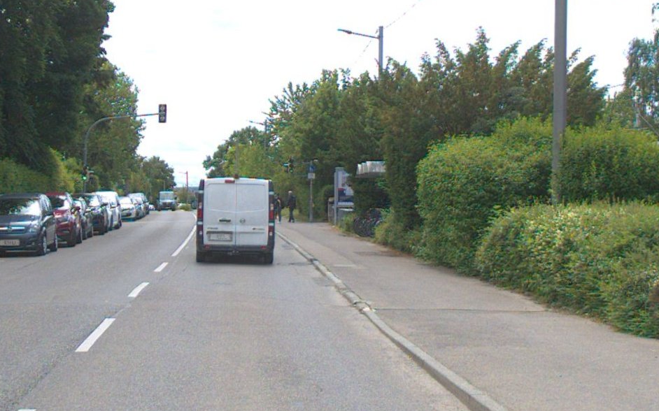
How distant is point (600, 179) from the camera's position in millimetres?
21737

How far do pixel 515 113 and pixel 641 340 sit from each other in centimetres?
1757

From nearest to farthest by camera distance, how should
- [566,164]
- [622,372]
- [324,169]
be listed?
[622,372] < [566,164] < [324,169]

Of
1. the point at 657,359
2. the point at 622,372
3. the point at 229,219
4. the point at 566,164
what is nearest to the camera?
the point at 622,372

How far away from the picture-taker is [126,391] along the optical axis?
28.9 ft

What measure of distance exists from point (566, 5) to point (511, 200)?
12.7ft

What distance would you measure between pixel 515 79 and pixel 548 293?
46.3 ft

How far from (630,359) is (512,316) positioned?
13.7ft

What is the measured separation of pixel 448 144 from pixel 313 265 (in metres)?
4.84

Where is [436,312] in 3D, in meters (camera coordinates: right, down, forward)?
(1.45, 1.38, 15.49)

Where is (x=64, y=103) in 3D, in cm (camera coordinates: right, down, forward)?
(-1274, -468, 5360)

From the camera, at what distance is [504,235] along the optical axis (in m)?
20.7

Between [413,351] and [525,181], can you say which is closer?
[413,351]

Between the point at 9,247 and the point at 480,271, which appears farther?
the point at 9,247

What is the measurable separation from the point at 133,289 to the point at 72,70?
3833 centimetres

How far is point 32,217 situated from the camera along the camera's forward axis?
2934 centimetres

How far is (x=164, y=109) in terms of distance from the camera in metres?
65.1

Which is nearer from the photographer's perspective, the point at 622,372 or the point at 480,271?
the point at 622,372

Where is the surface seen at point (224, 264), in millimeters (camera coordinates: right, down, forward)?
(-2433, 1316, 26268)

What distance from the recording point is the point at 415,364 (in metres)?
10.8

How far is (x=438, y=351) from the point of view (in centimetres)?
1129

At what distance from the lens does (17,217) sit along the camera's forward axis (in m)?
29.3

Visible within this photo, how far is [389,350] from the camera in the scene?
1183cm
